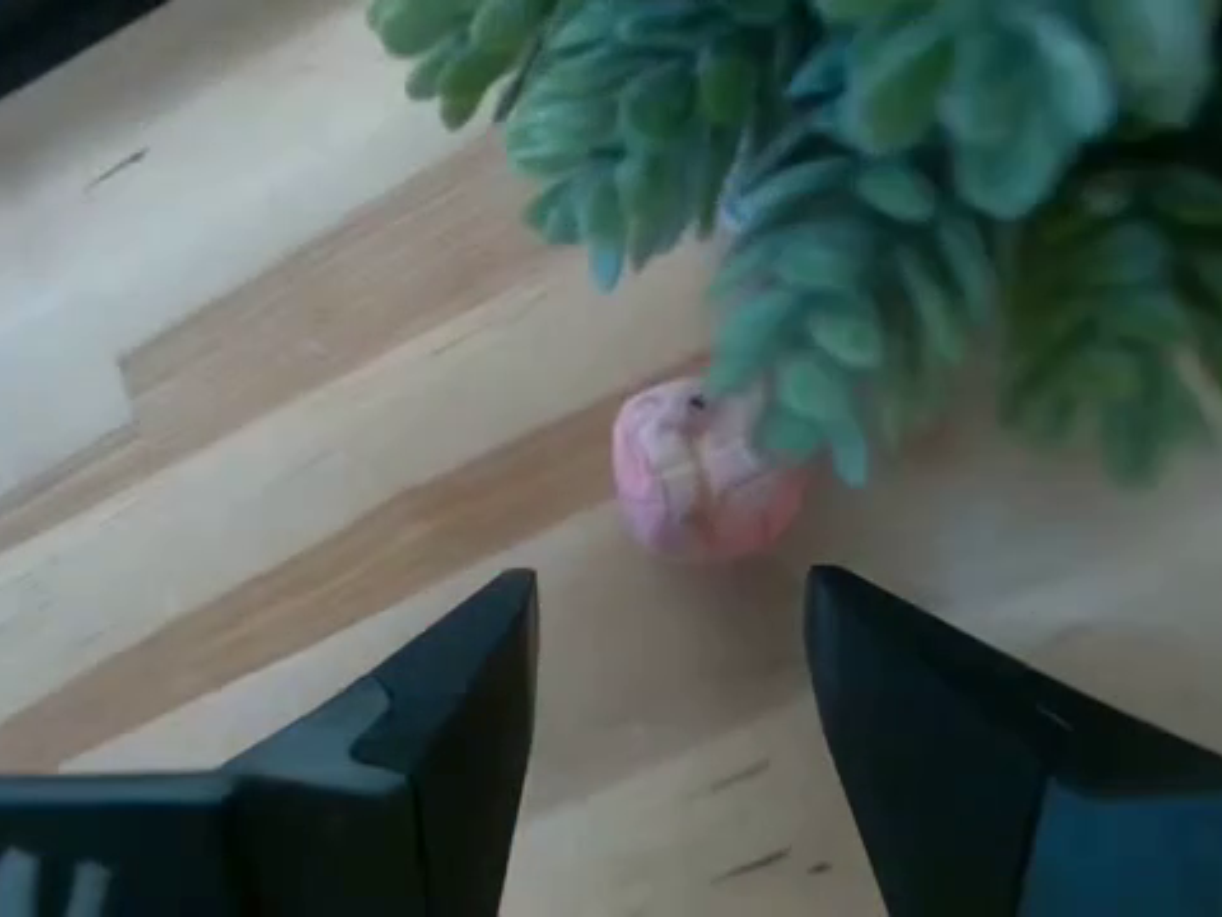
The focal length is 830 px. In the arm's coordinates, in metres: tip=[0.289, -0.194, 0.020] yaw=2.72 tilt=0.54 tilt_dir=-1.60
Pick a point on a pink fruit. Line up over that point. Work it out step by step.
Pink fruit: at (703, 469)
Going straight down, the gripper lands at: (708, 594)
Offset right in the image ≈ 0.002 m
Offset up in the image ≈ 0.018 m
Image right, in the arm's axes = (cos(yaw), sin(yaw)) = (cos(2.72), sin(2.72)) = (-0.912, 0.409)
Image up, in the arm's axes = (-sin(yaw), cos(yaw)) = (-0.409, -0.912)
Move = offset right * image right + offset up * image up = 0.002 * (-0.912, 0.409) + 0.018 * (-0.409, -0.912) = (-0.009, -0.016) m
New position = tip + move = (0.289, -0.194) + (-0.009, -0.016) = (0.280, -0.210) m
Length of the move = sqrt((-0.009)^2 + (-0.016)^2) = 0.018 m
Lined up already (within 0.02 m)? 0.018 < 0.02, so yes
